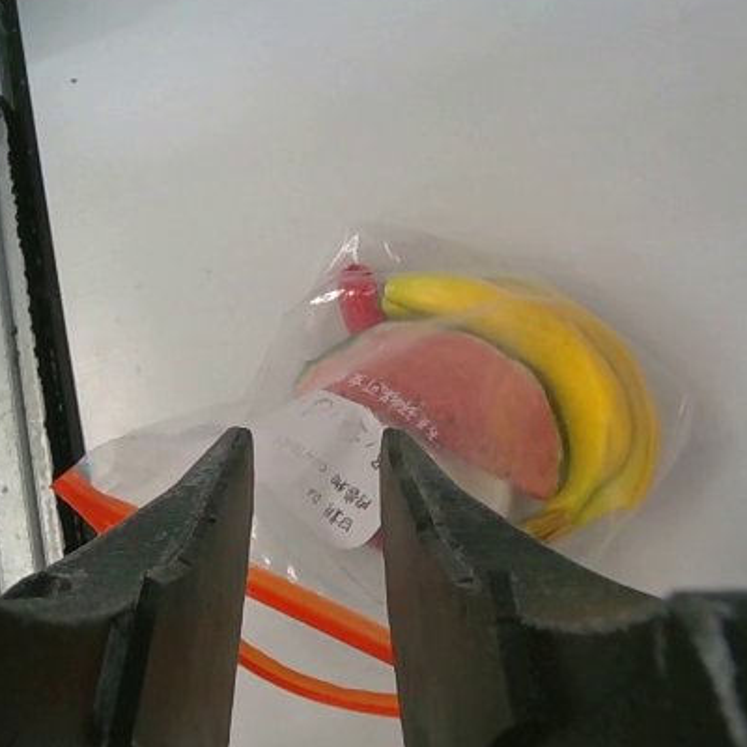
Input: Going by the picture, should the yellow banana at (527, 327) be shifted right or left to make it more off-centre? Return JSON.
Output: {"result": "right"}
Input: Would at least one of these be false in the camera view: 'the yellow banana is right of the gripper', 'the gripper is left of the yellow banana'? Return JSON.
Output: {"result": "no"}
